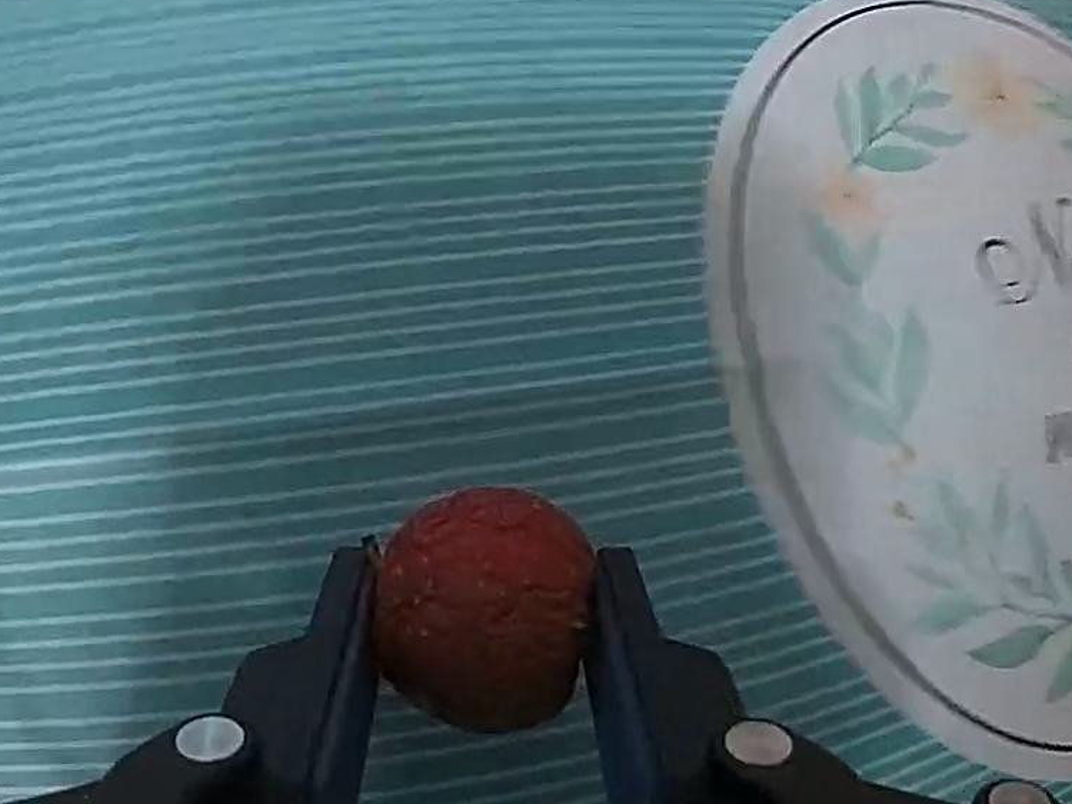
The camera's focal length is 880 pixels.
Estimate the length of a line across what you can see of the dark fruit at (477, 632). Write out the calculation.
True size: about 3.1 cm
Edges: (466, 729), (495, 489)
Size in the image = sqrt((495 - 466)^2 + (729 - 489)^2) = 242 px
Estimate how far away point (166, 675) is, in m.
0.126
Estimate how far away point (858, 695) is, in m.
0.138
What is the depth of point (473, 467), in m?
0.144
